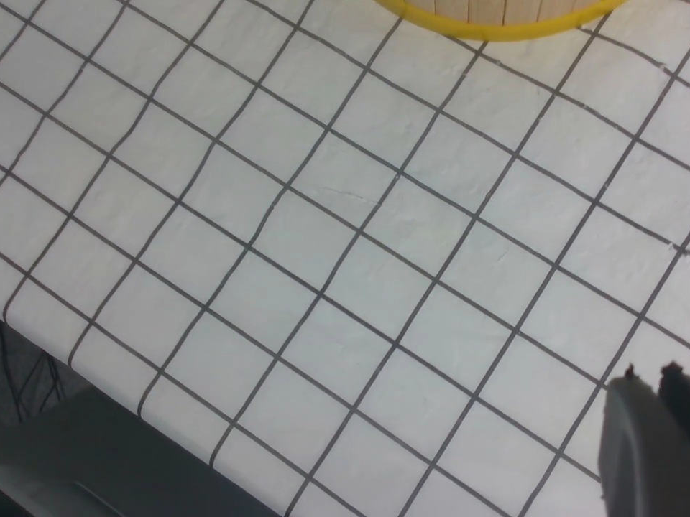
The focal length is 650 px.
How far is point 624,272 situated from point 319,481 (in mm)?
188

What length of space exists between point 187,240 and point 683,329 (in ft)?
0.861

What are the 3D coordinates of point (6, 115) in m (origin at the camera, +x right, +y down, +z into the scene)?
(-0.195, -0.082, 0.396)

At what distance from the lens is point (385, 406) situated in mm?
330

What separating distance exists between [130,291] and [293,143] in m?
0.120

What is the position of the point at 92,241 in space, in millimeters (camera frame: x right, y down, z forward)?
(-139, -9, 373)

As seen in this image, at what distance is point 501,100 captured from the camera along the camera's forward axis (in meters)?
0.350

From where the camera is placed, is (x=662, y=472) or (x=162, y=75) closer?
(x=662, y=472)

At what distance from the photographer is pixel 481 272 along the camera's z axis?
0.335 metres

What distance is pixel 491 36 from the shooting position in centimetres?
35.4

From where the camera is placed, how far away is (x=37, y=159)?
38.8 cm

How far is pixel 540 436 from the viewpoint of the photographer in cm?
31.5

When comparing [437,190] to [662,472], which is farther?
[437,190]

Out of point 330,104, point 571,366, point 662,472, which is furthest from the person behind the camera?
point 330,104

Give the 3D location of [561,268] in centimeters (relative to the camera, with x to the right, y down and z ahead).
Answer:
(11.2, 0.5, 32.9)

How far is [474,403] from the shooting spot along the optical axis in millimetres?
323

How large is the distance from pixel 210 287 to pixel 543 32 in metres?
0.227

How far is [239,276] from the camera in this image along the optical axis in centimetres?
35.6

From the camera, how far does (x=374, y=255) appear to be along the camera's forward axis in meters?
0.345

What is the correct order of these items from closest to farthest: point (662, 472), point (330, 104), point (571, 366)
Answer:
point (662, 472), point (571, 366), point (330, 104)

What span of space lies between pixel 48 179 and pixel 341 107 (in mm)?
170

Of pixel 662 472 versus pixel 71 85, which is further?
pixel 71 85

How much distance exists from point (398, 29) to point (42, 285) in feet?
0.794
